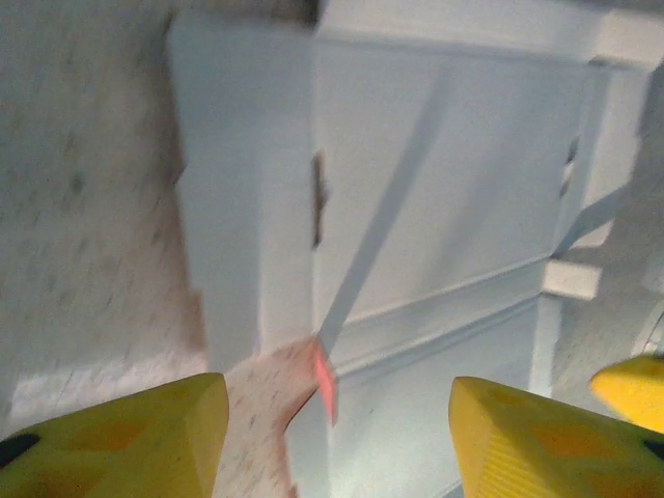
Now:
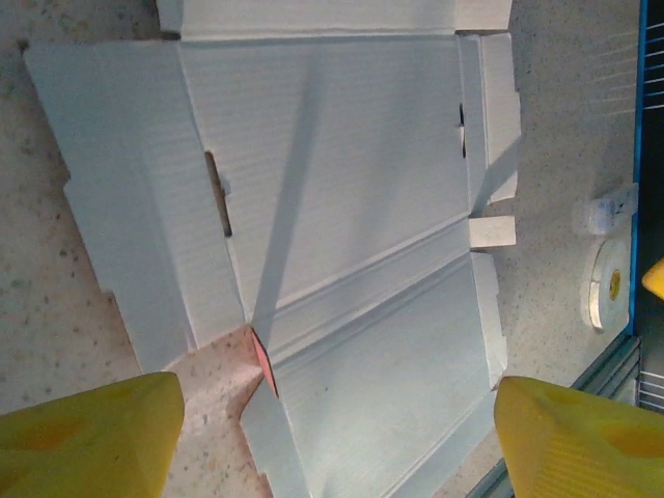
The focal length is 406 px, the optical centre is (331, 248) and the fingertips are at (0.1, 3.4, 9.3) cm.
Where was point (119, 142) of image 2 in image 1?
[235, 133]
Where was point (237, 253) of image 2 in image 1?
[320, 264]
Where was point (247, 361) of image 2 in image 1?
[303, 373]
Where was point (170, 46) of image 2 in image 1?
[310, 28]
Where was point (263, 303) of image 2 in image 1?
[332, 317]
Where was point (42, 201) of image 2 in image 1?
[145, 183]
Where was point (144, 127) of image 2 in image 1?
[264, 118]
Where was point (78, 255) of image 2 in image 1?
[169, 242]
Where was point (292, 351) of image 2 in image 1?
[347, 369]
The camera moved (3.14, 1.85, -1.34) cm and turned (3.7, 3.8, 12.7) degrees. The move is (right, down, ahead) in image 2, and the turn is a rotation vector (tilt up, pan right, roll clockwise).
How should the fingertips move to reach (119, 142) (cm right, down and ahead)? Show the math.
In image 1: (235, 133)
Lens distortion: small
Without the rotation = (235, 133) rotated by (-3.7, -3.8, -12.7) degrees = (188, 186)
Disparity in x = 188 - 119 = 69 px
Pixels from centre = 188 - 331 = -143 px
Depth = (focal length × move right - pixels from centre × move ahead) / disparity = (406 × 3.14 - (-143) × (-1.34)) / 69 = (1274.84 - 191.62) / 69 = 1083.22 / 69 = 15.7 cm
Right of the camera = (x - centre x) × depth / focal length = (119 - 331) × 15.7 / 406 = -8.2 cm
Down from the camera = (y - centre y) × depth / focal length = (142 - 248) × 15.7 / 406 = -4.1 cm
Offset = (right, down, depth) - fingertips = (-8.2, -4.1, 15.7) - (0.1, 3.4, 9.3) = (-8.3, -7.5, 6.4) cm
Is that point where the fingertips would close? no
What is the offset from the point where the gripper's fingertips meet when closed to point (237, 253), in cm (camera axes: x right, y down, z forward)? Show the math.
In image 1: (320, 264)
Lens distortion: small
Without the rotation = (320, 264) rotated by (-3.7, -3.8, -12.7) degrees = (300, 295)
Disparity in x = 300 - 237 = 63 px
Pixels from centre = 300 - 331 = -31 px
Depth = (focal length × move right - pixels from centre × move ahead) / disparity = (406 × 3.14 - (-31) × (-1.34)) / 63 = (1274.84 - 41.54) / 63 = 1233.3 / 63 = 19.6 cm
Right of the camera = (x - centre x) × depth / focal length = (237 - 331) × 19.6 / 406 = -4.5 cm
Down from the camera = (y - centre y) × depth / focal length = (253 - 248) × 19.6 / 406 = 0.2 cm
Offset = (right, down, depth) - fingertips = (-4.5, 0.2, 19.6) - (0.1, 3.4, 9.3) = (-4.6, -3.2, 10.3) cm
Is that point where the fingertips would close? no
